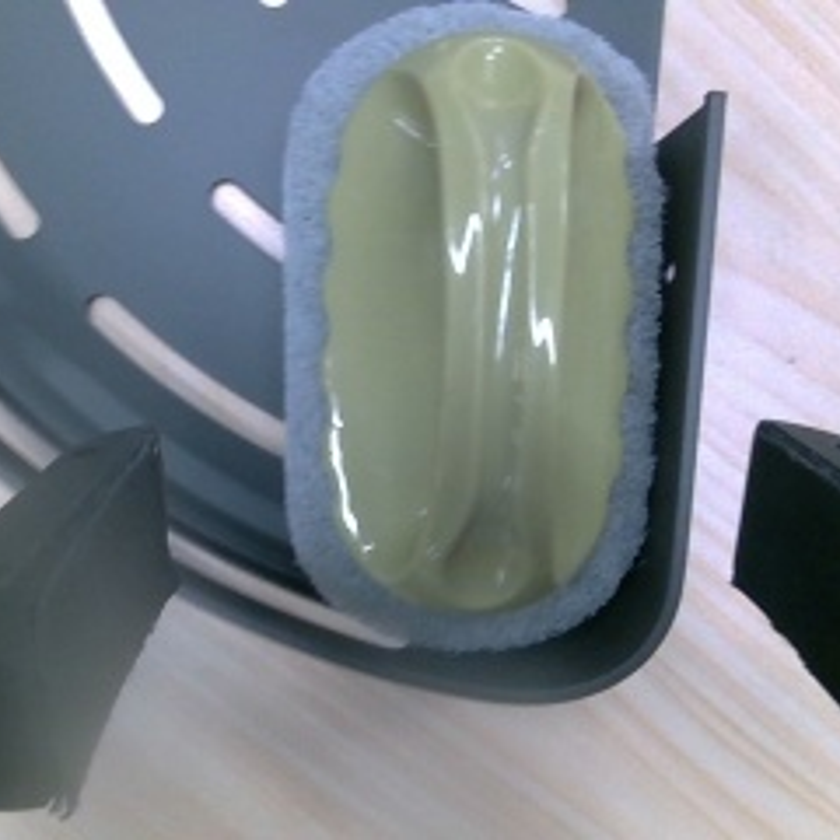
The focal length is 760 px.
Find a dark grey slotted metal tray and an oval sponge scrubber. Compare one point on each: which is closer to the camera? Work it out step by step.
Dark grey slotted metal tray: at (134, 243), depth ≈ 18.1 cm
Oval sponge scrubber: at (474, 194), depth ≈ 13.7 cm
Comparison: 13.7 < 18.1
Closer: oval sponge scrubber
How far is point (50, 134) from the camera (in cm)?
17.9
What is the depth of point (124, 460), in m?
0.09
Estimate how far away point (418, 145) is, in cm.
14.7
